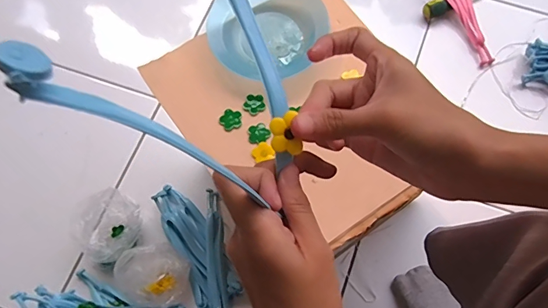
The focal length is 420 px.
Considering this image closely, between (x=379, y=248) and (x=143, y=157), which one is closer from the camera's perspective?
(x=379, y=248)

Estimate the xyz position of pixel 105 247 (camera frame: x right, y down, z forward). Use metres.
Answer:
(-0.238, 0.136, 0.613)

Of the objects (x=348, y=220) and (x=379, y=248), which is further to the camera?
(x=379, y=248)

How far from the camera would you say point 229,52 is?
1.516 ft

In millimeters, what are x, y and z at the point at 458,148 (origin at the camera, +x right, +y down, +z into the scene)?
(98, -3, 210)

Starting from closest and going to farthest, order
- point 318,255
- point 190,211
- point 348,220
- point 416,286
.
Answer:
1. point 318,255
2. point 348,220
3. point 416,286
4. point 190,211

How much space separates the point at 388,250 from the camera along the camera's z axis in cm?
61.3

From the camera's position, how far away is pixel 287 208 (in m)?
0.233

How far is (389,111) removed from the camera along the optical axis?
21.8 centimetres

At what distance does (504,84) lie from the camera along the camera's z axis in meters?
0.699

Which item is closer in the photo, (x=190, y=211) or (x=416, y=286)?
(x=416, y=286)

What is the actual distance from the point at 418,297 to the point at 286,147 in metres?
0.441

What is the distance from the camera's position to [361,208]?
0.416m

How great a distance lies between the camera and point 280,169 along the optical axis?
0.239 m

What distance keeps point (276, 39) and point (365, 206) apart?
0.215 meters

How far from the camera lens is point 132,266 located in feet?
1.993

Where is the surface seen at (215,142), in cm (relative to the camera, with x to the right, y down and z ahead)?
(-5.9, -1.0, 44.8)

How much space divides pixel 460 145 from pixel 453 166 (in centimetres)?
1.3

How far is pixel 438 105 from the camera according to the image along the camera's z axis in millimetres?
223

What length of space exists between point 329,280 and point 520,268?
0.167 meters

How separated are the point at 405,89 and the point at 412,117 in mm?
22

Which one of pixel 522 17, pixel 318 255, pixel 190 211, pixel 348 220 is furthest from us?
pixel 522 17

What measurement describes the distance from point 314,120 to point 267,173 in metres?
0.039
